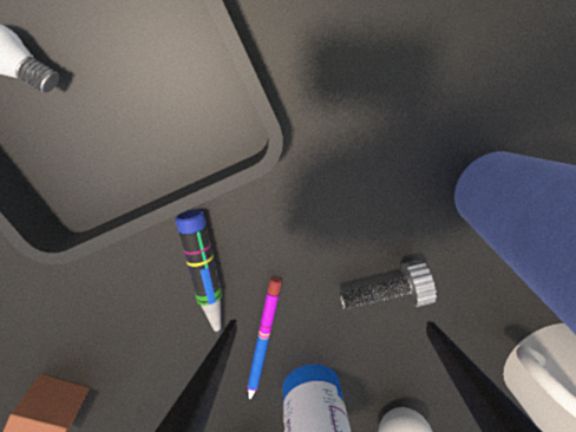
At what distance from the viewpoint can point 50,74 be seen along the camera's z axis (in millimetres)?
160

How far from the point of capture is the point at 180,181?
199mm

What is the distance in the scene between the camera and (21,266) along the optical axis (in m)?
0.218

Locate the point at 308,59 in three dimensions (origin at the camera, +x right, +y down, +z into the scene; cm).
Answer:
(1.1, -8.4, 17.8)

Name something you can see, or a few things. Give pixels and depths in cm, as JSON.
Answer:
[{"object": "marker", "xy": [201, 264], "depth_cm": 20.7}, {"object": "bolt", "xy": [410, 283], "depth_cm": 21.8}, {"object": "bottle", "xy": [316, 426], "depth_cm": 22.1}, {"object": "tray", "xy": [118, 64], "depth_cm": 17.2}, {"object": "pen", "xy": [263, 334], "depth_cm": 24.1}, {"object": "bulb", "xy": [4, 54], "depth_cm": 15.2}]

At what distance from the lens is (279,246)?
0.223 m

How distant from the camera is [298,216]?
0.215 meters

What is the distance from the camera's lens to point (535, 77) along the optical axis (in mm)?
187

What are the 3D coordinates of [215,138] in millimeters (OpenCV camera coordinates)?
(-40, -43, 190)

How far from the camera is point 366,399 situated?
284mm

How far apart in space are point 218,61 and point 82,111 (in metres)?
0.076

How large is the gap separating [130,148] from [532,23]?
0.762 feet

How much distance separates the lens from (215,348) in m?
0.107
